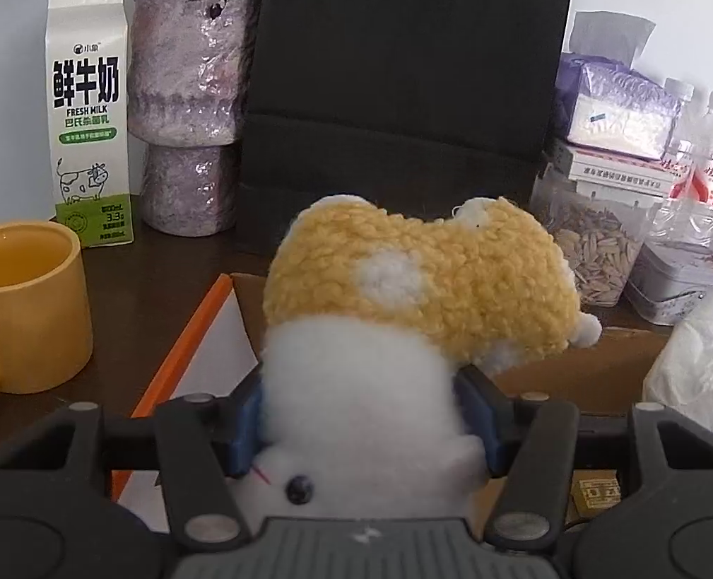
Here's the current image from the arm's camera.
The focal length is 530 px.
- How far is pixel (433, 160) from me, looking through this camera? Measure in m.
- 0.428m
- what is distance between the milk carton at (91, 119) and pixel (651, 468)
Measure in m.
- 0.449m
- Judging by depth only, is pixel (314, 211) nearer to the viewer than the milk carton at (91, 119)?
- yes
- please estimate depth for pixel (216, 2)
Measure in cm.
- 37.8cm
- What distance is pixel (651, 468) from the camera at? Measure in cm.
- 7.1cm
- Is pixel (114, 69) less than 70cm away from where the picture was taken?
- yes
